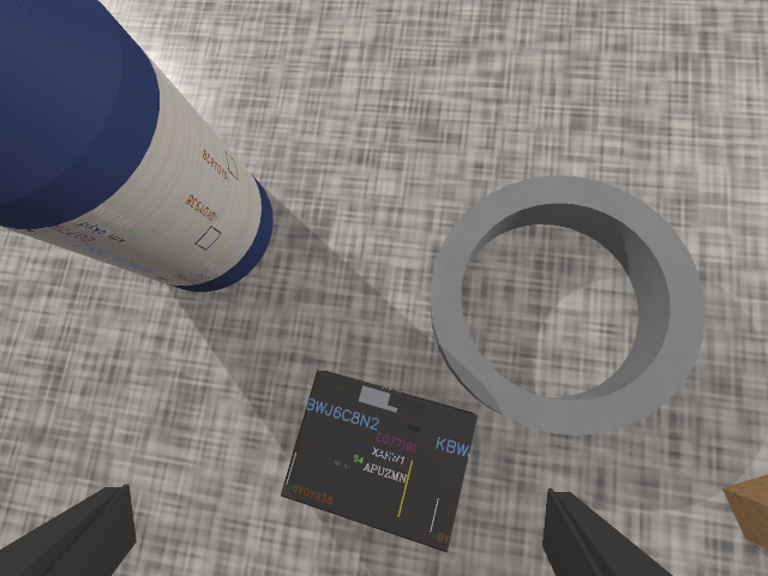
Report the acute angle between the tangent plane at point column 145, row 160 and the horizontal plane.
89°.

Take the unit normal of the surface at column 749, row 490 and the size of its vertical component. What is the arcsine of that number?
0°.

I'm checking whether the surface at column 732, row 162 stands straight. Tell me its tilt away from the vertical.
90°.

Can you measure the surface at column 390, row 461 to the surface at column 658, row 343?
10.9 cm.

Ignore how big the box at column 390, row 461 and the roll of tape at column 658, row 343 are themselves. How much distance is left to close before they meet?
0.5 cm.

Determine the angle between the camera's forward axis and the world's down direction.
13°.

